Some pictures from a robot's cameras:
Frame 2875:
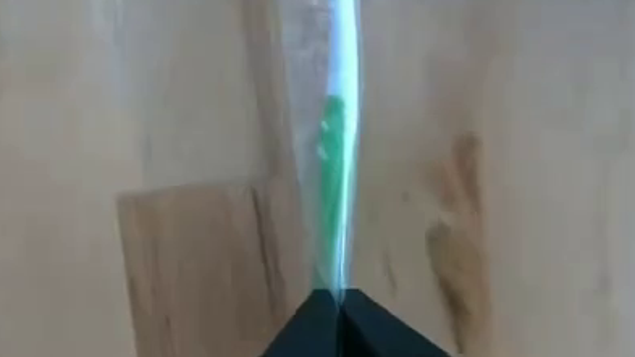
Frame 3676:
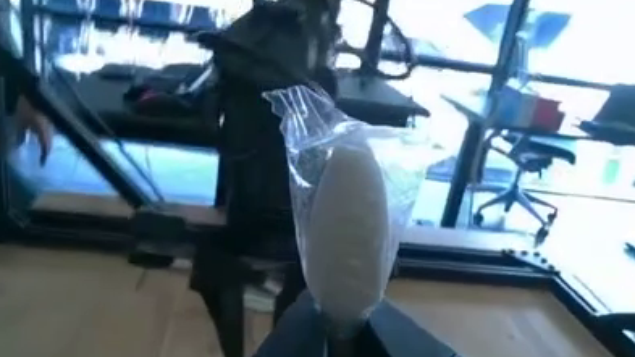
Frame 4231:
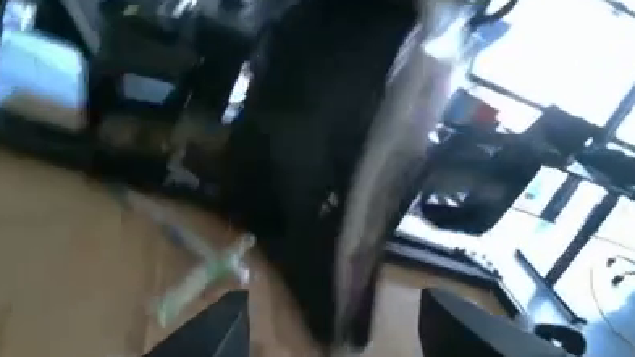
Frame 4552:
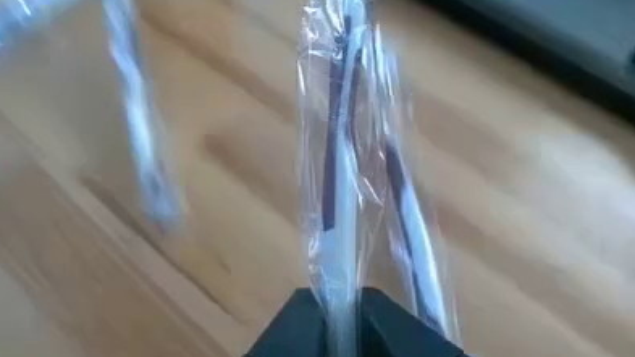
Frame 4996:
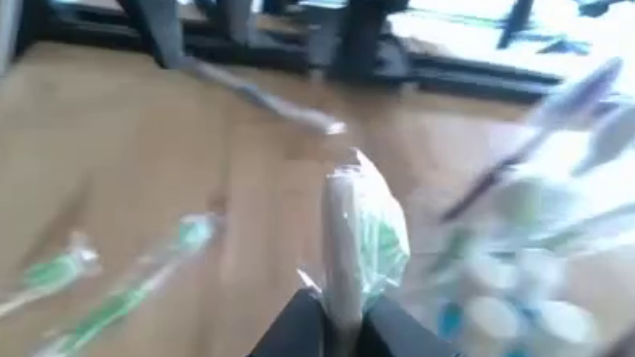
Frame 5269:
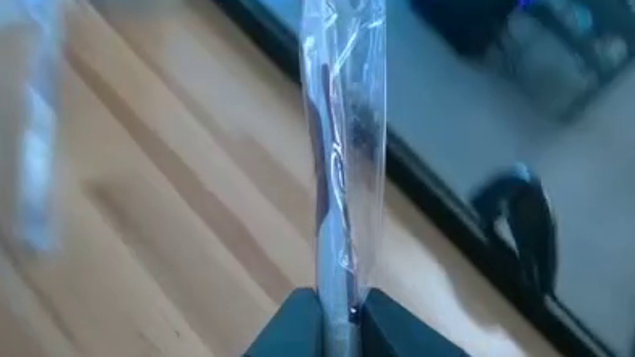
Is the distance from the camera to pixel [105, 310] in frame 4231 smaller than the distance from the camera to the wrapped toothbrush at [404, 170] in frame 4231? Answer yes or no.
No
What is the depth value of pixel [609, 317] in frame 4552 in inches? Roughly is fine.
From where the picture was taken, pixel [609, 317] in frame 4552 is about 8 inches away.
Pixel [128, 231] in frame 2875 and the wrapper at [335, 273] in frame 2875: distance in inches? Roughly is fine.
Straight-line distance, pixel [128, 231] in frame 2875 to the wrapper at [335, 273] in frame 2875: 2 inches.
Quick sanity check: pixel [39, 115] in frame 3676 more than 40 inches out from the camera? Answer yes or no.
No
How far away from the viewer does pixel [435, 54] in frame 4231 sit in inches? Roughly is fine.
Pixel [435, 54] in frame 4231 appears at a camera distance of 7 inches.
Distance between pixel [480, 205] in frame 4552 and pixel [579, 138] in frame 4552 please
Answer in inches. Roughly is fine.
A string stretched from pixel [480, 205] in frame 4552 to pixel [579, 138] in frame 4552 would measure 3 inches.
